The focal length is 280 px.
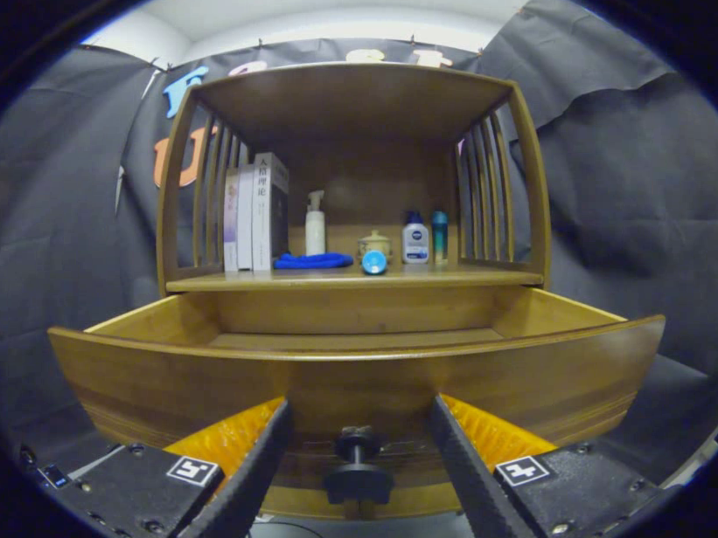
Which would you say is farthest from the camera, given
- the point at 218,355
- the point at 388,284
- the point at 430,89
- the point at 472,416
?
the point at 430,89

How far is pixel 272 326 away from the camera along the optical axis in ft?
1.413

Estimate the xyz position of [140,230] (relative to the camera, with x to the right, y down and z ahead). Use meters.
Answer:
(-0.907, -0.210, 0.893)

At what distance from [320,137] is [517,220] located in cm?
81.7

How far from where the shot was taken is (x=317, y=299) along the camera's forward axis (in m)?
0.425

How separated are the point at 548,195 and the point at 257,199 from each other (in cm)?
96.8

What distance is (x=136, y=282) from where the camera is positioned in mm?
888

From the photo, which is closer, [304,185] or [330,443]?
[330,443]

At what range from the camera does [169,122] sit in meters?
0.886

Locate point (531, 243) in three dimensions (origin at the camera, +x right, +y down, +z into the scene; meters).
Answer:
(0.254, -0.049, 0.360)

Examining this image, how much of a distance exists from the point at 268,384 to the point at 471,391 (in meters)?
0.111

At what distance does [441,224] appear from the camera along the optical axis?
0.656 metres

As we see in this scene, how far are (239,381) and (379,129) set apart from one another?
65.8 centimetres

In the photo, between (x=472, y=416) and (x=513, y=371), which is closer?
(x=472, y=416)

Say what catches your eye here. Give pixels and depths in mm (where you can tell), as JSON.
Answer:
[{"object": "flat blue cloth", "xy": [312, 260], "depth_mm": 534}, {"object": "wide wooden drawer", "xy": [358, 369], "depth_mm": 130}, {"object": "white spray bottle", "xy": [316, 224], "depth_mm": 628}, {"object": "small lidded ceramic jar", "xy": [374, 244]}, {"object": "slatted side rail", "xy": [489, 189], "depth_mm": 507}, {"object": "white lotion bottle", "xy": [415, 240], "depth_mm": 642}]

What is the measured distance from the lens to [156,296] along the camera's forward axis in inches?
37.56

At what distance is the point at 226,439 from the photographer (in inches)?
3.30

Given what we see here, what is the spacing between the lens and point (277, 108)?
0.462 meters
